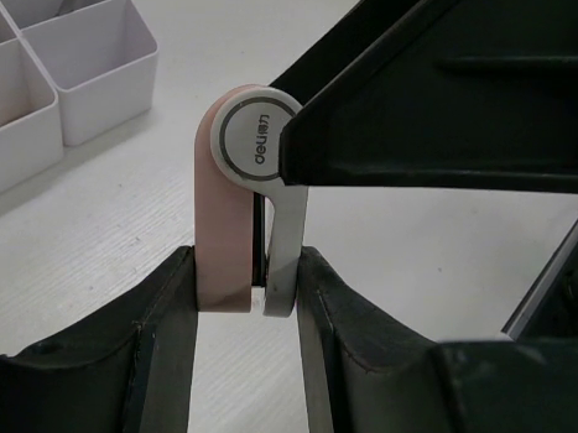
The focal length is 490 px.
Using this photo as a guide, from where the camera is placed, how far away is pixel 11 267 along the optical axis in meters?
0.338

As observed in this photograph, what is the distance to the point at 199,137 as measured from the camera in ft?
0.399

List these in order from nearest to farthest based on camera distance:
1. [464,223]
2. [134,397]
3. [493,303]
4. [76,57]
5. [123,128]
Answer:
[134,397] < [76,57] < [123,128] < [493,303] < [464,223]

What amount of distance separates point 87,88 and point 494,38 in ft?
1.080

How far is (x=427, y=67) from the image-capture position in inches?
3.59

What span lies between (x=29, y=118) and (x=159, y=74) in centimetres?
16.8

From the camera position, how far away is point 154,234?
38.3cm

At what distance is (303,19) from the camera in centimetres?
57.3

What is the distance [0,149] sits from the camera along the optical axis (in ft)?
1.058

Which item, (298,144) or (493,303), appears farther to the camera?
(493,303)

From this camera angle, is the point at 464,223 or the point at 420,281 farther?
the point at 464,223

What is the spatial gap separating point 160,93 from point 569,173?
1.366 ft

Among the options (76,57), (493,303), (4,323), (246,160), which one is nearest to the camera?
(246,160)

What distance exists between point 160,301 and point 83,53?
0.358m

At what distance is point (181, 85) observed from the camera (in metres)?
0.466

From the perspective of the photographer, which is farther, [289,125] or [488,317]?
[488,317]

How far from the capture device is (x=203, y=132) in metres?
0.122

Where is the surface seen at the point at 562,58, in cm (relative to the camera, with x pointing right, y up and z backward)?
(4.9, 2.9, -8.8)

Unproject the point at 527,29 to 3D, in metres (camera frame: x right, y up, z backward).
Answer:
(0.044, 0.035, -0.089)

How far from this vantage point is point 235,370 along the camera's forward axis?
1.155ft

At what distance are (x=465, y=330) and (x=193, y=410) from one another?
241mm

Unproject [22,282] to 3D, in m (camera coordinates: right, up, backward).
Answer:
(-0.189, -0.047, -0.335)

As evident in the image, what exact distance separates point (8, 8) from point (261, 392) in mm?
351
